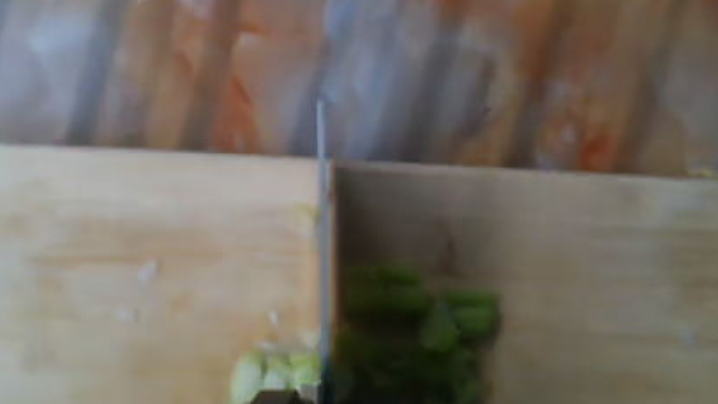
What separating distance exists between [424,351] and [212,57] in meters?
0.133

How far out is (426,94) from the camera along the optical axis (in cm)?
30.1

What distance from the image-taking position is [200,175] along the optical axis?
0.926 feet

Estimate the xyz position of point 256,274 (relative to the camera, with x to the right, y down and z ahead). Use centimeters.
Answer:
(-3.7, 2.6, 28.7)

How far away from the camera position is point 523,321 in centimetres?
29.6

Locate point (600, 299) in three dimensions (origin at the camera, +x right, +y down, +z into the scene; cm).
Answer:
(8.9, 3.6, 29.7)

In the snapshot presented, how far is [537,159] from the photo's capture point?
30.7 cm

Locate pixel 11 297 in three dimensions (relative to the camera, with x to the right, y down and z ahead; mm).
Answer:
(-124, 34, 284)

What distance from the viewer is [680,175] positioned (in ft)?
1.020

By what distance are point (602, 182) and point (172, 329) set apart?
165mm

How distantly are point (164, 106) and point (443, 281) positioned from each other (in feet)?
0.400

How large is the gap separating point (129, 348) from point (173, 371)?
1.8 centimetres

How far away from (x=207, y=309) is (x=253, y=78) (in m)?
0.087

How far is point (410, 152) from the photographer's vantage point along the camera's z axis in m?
0.304

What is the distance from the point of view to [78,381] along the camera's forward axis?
11.40 inches

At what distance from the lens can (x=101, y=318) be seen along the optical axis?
11.29 inches

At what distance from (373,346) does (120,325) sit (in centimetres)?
9.1

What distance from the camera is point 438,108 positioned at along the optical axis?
0.302 meters

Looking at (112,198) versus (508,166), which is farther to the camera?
(508,166)

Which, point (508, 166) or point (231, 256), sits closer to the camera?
point (231, 256)
